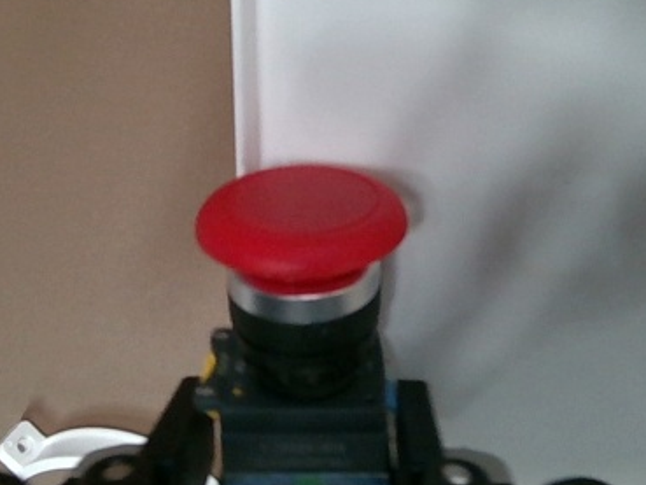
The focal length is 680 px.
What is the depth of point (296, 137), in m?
0.15
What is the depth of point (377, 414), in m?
0.13
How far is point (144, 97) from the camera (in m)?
0.31
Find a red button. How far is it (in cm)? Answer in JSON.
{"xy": [298, 230], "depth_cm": 12.1}
